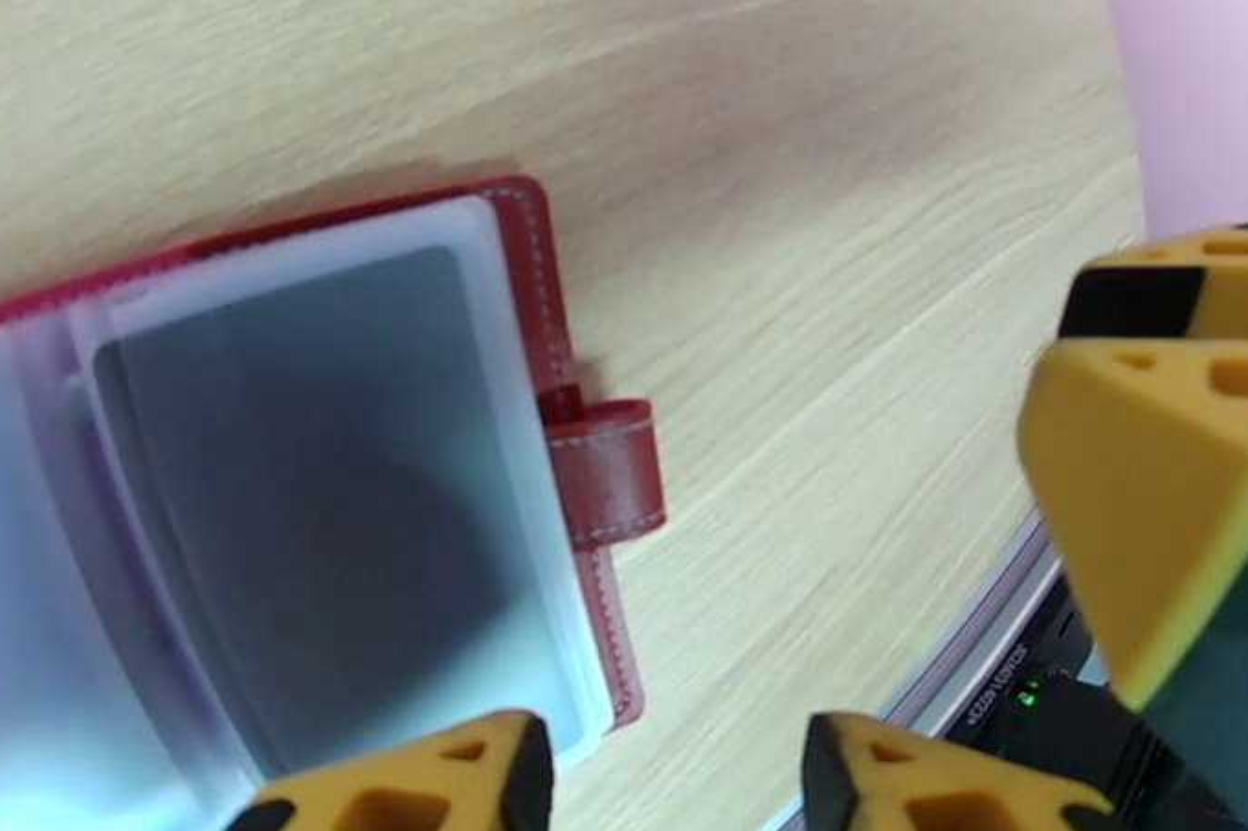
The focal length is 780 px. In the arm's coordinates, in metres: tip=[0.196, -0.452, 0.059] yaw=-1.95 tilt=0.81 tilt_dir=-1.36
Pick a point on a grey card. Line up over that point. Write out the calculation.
Grey card: at (329, 509)
Where the gripper would land: (530, 654)
Offset right in the image ≈ -0.031 m
Offset up in the image ≈ 0.029 m
Image right, in the arm's axes = (cos(yaw), sin(yaw)) = (cos(-1.95), sin(-1.95)) = (-0.370, -0.929)
Image up, in the arm's axes = (-sin(yaw), cos(yaw)) = (0.929, -0.370)
Move = offset right · image right + offset up · image up = -0.031 · (-0.370, -0.929) + 0.029 · (0.929, -0.370) = (0.038, 0.018) m
New position = tip + move = (0.196, -0.452) + (0.038, 0.018) = (0.234, -0.434) m
Length of the move = √(0.038² + 0.018²) = 0.042 m
Lined up already (within 0.02 m)? 0.042 ≥ 0.02, so no
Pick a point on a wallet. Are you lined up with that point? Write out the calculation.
Wallet: at (538, 266)
Where the gripper would land: (530, 654)
Offset right in the image ≈ 0.008 m
Offset up in the image ≈ 0.063 m
Image right, in the arm's axes = (cos(yaw), sin(yaw)) = (cos(-1.95), sin(-1.95)) = (-0.370, -0.929)
Image up, in the arm's axes = (-sin(yaw), cos(yaw)) = (0.929, -0.370)
Move = offset right · image right + offset up · image up = 0.008 · (-0.370, -0.929) + 0.063 · (0.929, -0.370) = (0.056, -0.031) m
New position = tip + move = (0.196, -0.452) + (0.056, -0.031) = (0.252, -0.483) m
Length of the move = √(0.056² + (-0.031)²) = 0.064 m
Lined up (within 0.02 m)? 0.064 ≥ 0.02, so no
